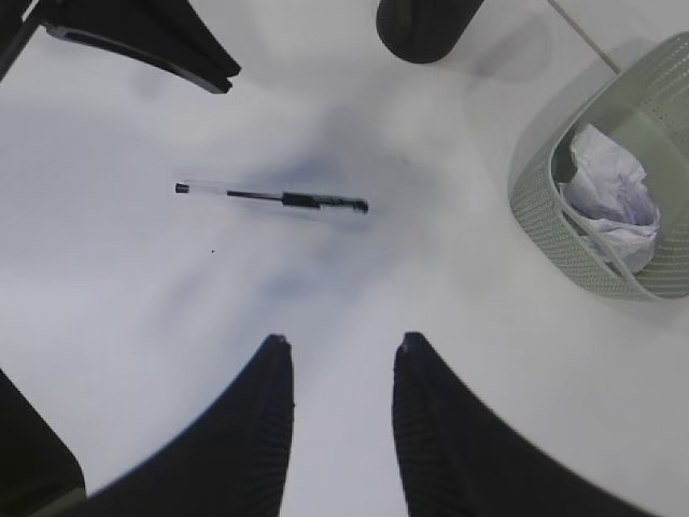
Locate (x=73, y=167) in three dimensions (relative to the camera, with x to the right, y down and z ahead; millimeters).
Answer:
(-216, -56, 421)

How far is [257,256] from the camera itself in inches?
16.89

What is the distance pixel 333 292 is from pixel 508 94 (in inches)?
9.85

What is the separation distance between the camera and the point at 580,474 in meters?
0.433

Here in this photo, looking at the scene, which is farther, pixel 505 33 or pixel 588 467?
pixel 505 33

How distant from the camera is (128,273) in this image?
412 millimetres

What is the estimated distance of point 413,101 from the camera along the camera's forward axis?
480mm

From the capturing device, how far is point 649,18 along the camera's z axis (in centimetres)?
54.0

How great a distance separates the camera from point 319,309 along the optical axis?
0.428 metres

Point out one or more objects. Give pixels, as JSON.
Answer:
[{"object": "thin black-and-clear pen", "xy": [272, 197]}]

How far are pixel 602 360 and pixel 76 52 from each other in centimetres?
51.2

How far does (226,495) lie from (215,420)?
20 millimetres

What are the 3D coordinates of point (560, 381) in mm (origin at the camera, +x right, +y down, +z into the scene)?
(179, 121, 446)

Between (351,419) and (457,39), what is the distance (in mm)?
337

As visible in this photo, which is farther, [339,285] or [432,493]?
[339,285]

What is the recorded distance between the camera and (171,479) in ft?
0.219

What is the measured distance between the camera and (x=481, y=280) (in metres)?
0.455

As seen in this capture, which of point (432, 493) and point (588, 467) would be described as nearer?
point (432, 493)
